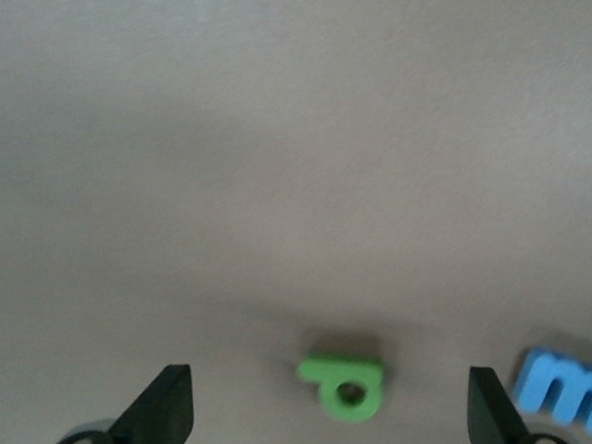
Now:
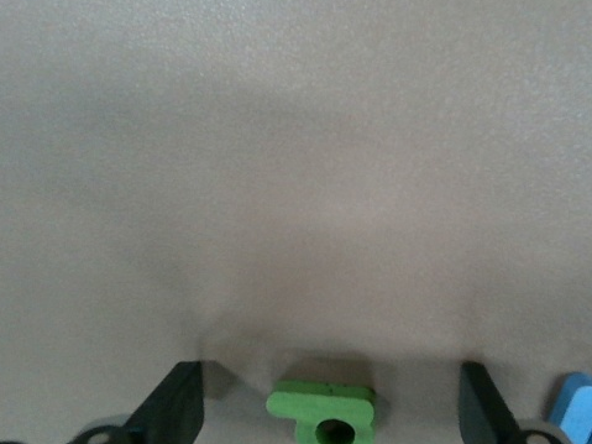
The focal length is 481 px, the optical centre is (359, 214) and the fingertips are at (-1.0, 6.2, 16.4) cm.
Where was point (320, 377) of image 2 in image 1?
[340, 349]
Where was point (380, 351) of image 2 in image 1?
[386, 328]
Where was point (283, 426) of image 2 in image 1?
[310, 388]
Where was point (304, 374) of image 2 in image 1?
[327, 346]
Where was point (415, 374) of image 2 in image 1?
[415, 346]
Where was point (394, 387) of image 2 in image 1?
[399, 356]
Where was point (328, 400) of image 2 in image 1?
[345, 368]
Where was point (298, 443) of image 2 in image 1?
[321, 402]
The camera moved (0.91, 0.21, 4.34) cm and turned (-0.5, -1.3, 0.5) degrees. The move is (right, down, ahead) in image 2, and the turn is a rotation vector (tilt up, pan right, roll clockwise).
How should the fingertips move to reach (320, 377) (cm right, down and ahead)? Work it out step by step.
Match in image 1: (340, 349)
Lens distortion: small
Corrected for the turn = (340, 349) rotated by (0.5, 1.3, -0.5) degrees = (352, 345)
Disparity in x = 352 − 320 = 32 px
Pixels from centre = 352 − 359 = -7 px
Depth = (focal length × move right − pixels from centre × move ahead) ÷ disparity = (481 × 0.91 − (-7) × 4.34) ÷ 32 = (437.71 − (-30.38)) ÷ 32 = 468.09 ÷ 32 = 14.6 cm
Right of the camera = (x − centre x) × depth ÷ focal length = (320 − 359) × 14.6 ÷ 481 = -1.2 cm
Down from the camera = (y − centre y) × depth ÷ focal length = (377 − 214) × 14.6 ÷ 481 = 4.9 cm
From the fingertips = (right, down, depth) − fingertips = (-1.2, 4.9, 14.6) − (-1.0, 6.2, 16.4) = (-0.2, -1.3, -1.8) cm
Between the fingers? maybe
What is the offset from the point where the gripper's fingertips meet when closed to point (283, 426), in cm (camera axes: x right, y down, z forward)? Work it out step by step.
Match in image 1: (310, 388)
Lens distortion: small
Corrected for the turn = (310, 388) rotated by (0.5, 1.3, -0.5) degrees = (323, 383)
Disparity in y = 383 − 426 = -43 px
Pixels from centre = 383 − 214 = 169 px
Depth = (focal length × move down − pixels from centre × move ahead) ÷ disparity = (481 × 0.21 − 169 × 4.34) ÷ (-43) = (101.01 − 733.46) ÷ (-43) = -632.45 ÷ (-43) = 14.7 cm
Right of the camera = (x − centre x) × depth ÷ focal length = (283 − 359) × 14.7 ÷ 481 = -2.3 cm
Down from the camera = (y − centre y) × depth ÷ focal length = (426 − 214) × 14.7 ÷ 481 = 6.5 cm
From the fingertips = (right, down, depth) − fingertips = (-2.3, 6.5, 14.7) − (-1.0, 6.2, 16.4) = (-1.3, 0.3, -1.7) cm
Between the fingers? yes
